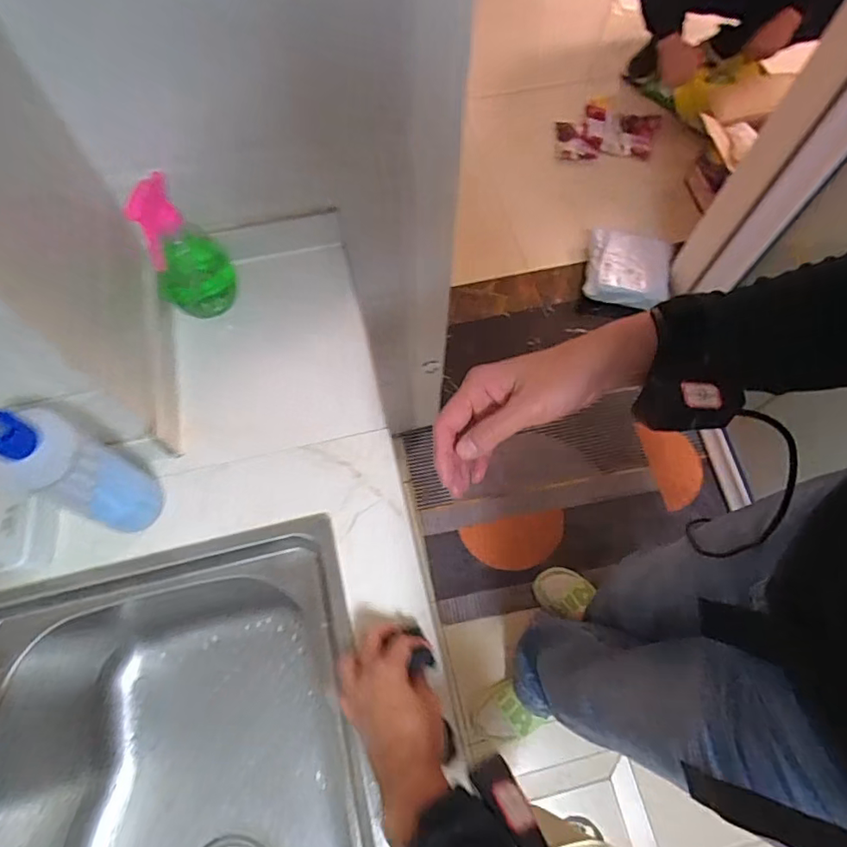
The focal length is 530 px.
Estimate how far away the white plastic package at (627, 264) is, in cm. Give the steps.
Edges: (585, 264), (670, 276)
Actual span ≈ 24.4 cm
Span in pixels = sqrt((670 - 585)^2 + (276 - 264)^2) = 86 px
Depth = focal length * actual span / span in pixels = 530 * 24.4 / 86 = 150.4 cm
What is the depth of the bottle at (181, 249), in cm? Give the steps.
Edges: (130, 193), (227, 311)
Actual span ≈ 17.5 cm
Span in pixels = sqrt((227 - 130)^2 + (311 - 193)^2) = 153 px
Depth = focal length * actual span / span in pixels = 530 * 17.5 / 153 = 60.6 cm
